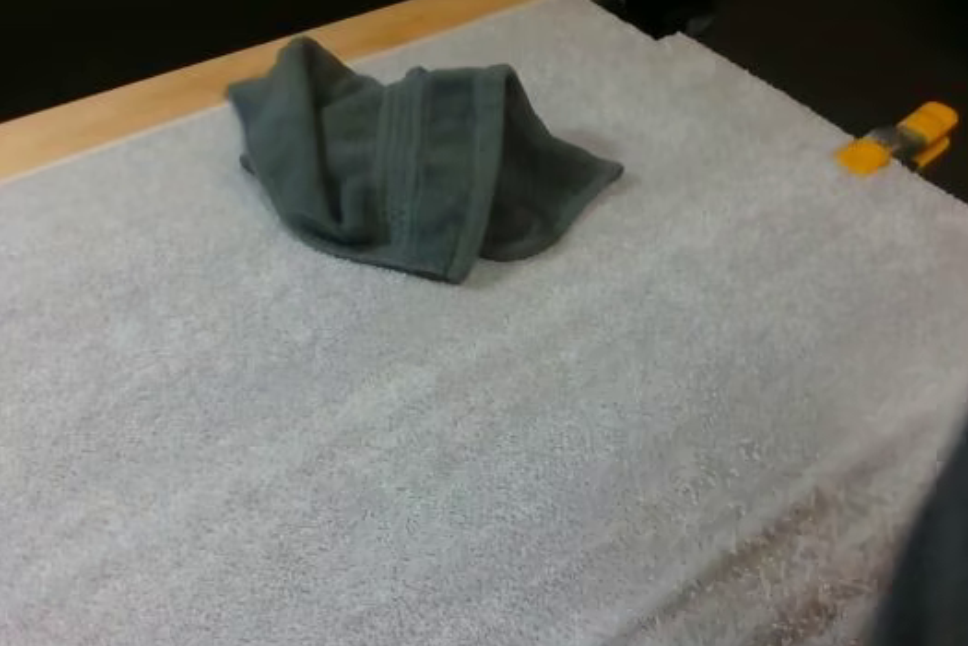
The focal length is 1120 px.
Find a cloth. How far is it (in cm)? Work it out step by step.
Location: (432, 172)
Edges: (246, 141), (600, 190)
Span in pixels = √((600 - 246)² + (190 - 141)²) = 357 px
Physical span ≈ 19.8 cm
Distance from the camera = focal length × physical span / span in pixels = 1120 × 19.8 / 357 = 62.1 cm
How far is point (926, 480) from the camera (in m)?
0.545
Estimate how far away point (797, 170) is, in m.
0.708
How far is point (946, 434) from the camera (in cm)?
56.9
